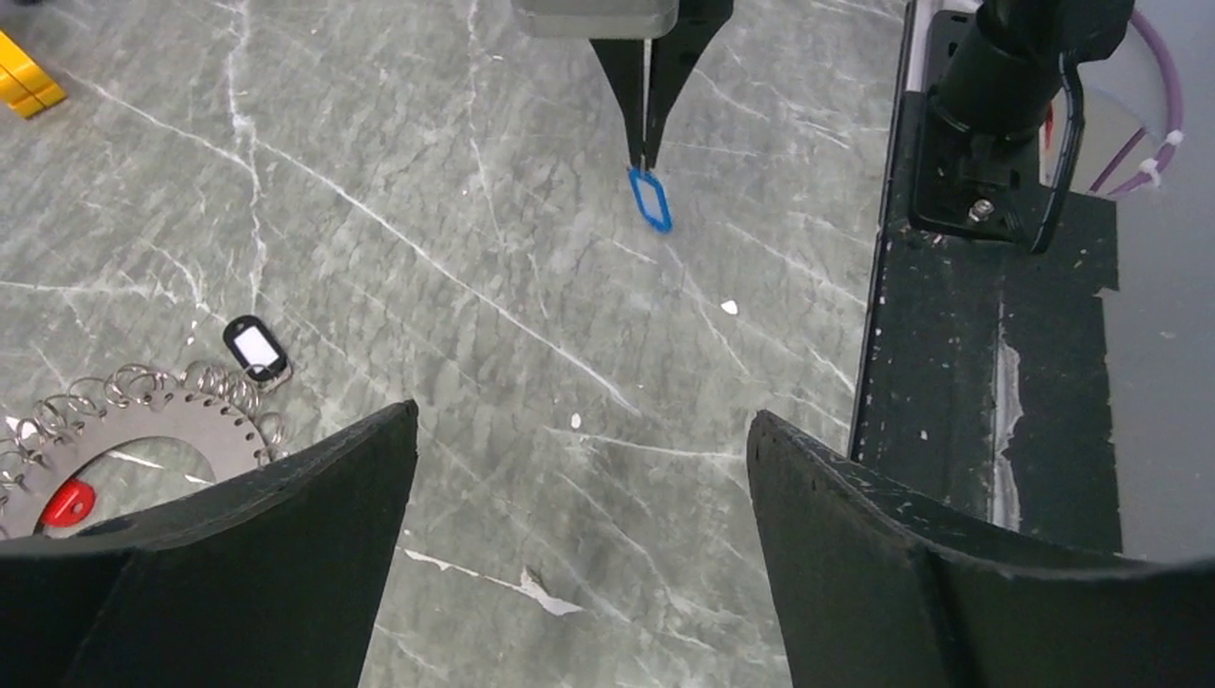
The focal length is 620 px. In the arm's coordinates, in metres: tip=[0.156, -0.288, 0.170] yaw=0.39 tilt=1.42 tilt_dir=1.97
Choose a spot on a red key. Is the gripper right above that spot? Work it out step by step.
Red key: at (69, 508)
Going straight down, the gripper lands at: (611, 559)
Offset right in the image ≈ -0.269 m
Offset up in the image ≈ 0.023 m
Image right, in the arm's axes = (cos(yaw), sin(yaw)) = (cos(0.39), sin(0.39)) = (0.925, 0.380)
Image up, in the arm's axes = (-sin(yaw), cos(yaw)) = (-0.380, 0.925)
Move = offset right · image right + offset up · image up = -0.269 · (0.925, 0.380) + 0.023 · (-0.380, 0.925) = (-0.258, -0.081) m
Goal = tip + move = (0.156, -0.288) + (-0.258, -0.081) = (-0.102, -0.369) m
Length of the move = √((-0.258)² + (-0.081)²) = 0.270 m
Lined up (within 0.02 m)? 0.270 ≥ 0.02, so no
